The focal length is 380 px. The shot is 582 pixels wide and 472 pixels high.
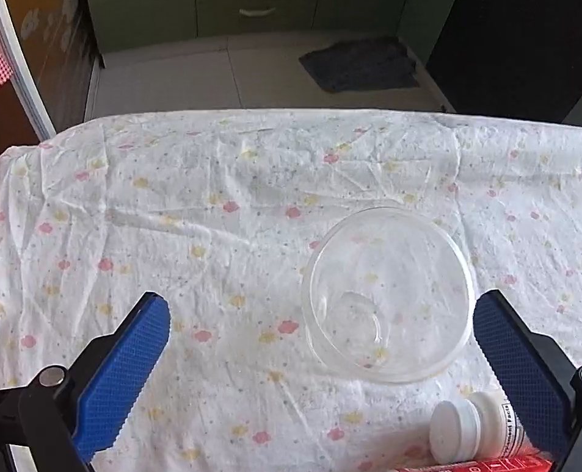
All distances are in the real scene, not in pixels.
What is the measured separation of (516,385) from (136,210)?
21.9 centimetres

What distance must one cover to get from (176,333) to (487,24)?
1.24 metres

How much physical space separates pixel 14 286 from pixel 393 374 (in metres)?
0.24

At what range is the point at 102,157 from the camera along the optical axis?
228 mm

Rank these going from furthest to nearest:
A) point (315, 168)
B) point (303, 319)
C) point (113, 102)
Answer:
point (113, 102) > point (315, 168) > point (303, 319)

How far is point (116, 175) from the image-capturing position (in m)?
0.22

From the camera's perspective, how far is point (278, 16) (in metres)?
1.26

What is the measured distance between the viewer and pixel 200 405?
18.9 cm

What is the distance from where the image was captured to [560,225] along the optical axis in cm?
27.3

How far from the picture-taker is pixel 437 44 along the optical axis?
3.991ft

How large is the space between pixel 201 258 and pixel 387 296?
118mm

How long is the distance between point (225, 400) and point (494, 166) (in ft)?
0.87

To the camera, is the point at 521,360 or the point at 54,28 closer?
the point at 521,360

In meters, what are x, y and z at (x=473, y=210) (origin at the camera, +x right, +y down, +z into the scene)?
(0.141, -0.017, 0.267)

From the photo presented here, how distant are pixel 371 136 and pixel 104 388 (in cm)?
23.6

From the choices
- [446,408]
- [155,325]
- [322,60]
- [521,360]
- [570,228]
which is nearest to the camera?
[521,360]

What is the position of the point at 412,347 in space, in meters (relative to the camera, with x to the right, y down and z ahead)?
(0.073, 0.070, 0.216)

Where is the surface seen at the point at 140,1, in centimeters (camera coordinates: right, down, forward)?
(-54.6, -79.6, 104.6)

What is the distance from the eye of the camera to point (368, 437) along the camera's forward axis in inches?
7.45

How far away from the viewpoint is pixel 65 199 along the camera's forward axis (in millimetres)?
214

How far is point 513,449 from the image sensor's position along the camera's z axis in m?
0.14

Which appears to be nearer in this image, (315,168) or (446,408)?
(446,408)

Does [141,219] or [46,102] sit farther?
[46,102]
